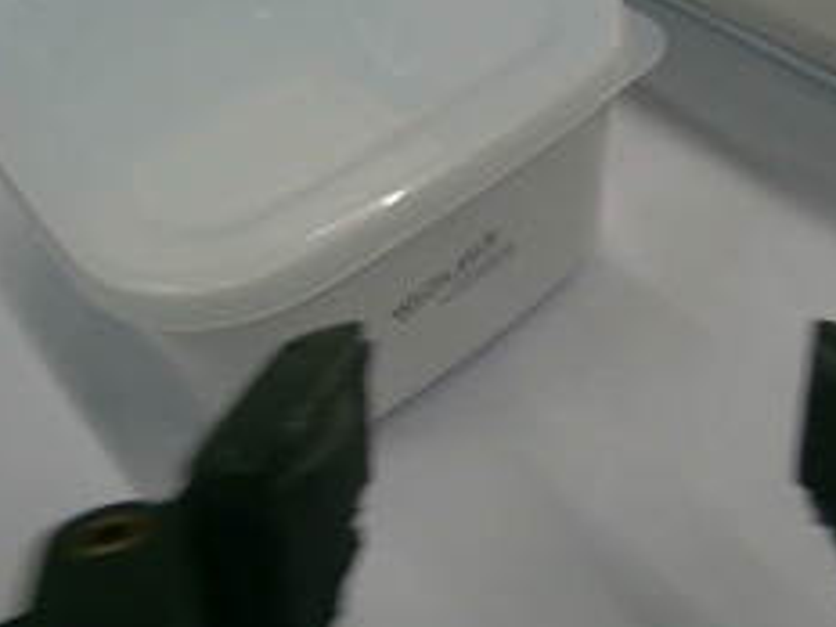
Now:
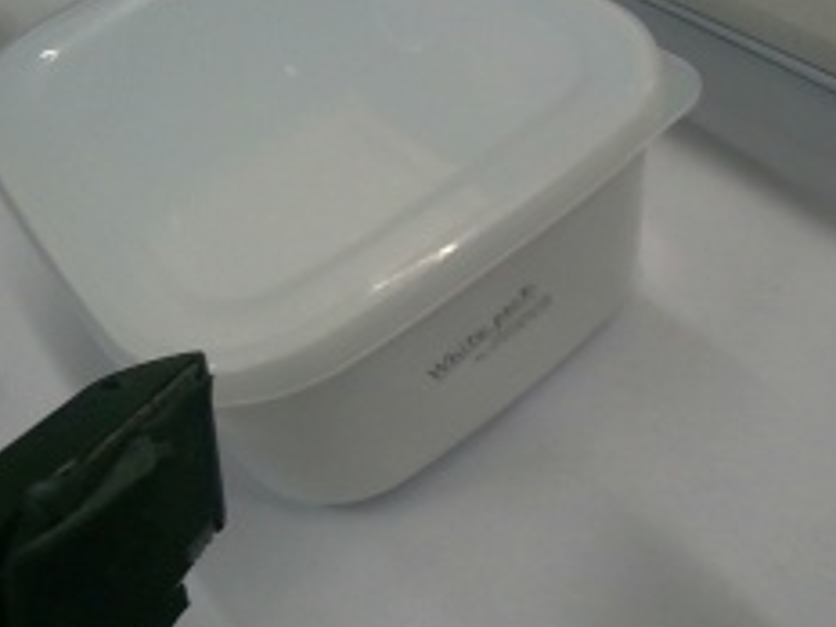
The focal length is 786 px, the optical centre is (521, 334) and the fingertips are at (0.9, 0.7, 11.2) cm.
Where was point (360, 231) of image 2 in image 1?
[326, 171]
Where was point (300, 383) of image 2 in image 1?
[267, 310]
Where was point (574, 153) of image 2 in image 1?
[539, 99]
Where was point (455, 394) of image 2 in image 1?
[420, 336]
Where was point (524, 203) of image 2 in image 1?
[489, 145]
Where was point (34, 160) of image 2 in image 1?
out of view
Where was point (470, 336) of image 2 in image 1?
[434, 278]
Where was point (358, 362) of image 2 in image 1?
[323, 295]
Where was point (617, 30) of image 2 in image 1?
out of view
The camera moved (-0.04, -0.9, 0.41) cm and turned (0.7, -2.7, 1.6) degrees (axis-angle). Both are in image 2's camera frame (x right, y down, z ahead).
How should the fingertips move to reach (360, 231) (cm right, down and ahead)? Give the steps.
Match in image 1: (326, 171)
Lens distortion: small
Without the rotation = (326, 171) rotated by (-0.7, 2.7, -1.6) degrees = (361, 188)
Disparity in y = 188 − 231 = -43 px
Pixels from centre = 188 − 334 = -146 px
Depth = (focal length × move down − pixels from centre × move ahead) / disparity = (786 × (-0.9) − (-146) × 0.41) / (-43) = (-707.4 − (-59.86)) / (-43) = -647.54 / (-43) = 15.1 cm
Right of the camera = (x − centre x) × depth / focal length = (360 − 521) × 15.1 / 786 = -3.1 cm
Down from the camera = (y − centre y) × depth / focal length = (231 − 334) × 15.1 / 786 = -2.0 cm
From the fingertips = (right, down, depth) − fingertips = (-3.1, -2.0, 15.1) − (0.9, 0.7, 11.2) = (-4.0, -2.7, 3.9) cm
Between the fingers? no
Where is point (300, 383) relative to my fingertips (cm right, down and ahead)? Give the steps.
Match in image 1: (267, 310)
Lens distortion: small
Without the rotation = (267, 310) rotated by (-0.7, 2.7, -1.6) degrees = (307, 326)
Disparity in y = 326 − 383 = -57 px
Pixels from centre = 326 − 334 = -8 px
Depth = (focal length × move down − pixels from centre × move ahead) / disparity = (786 × (-0.9) − (-8) × 0.41) / (-57) = (-707.4 − (-3.28)) / (-57) = -704.12 / (-57) = 12.4 cm
Right of the camera = (x − centre x) × depth / focal length = (300 − 521) × 12.4 / 786 = -3.5 cm
Down from the camera = (y − centre y) × depth / focal length = (383 − 334) × 12.4 / 786 = 0.8 cm
From the fingertips = (right, down, depth) − fingertips = (-3.5, 0.8, 12.4) − (0.9, 0.7, 11.2) = (-4.4, 0.1, 1.2) cm
Between the fingers? maybe
